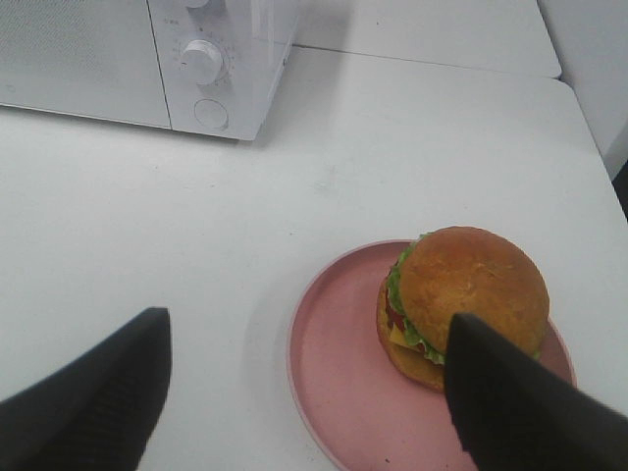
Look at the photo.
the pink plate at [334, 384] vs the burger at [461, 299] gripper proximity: The burger.
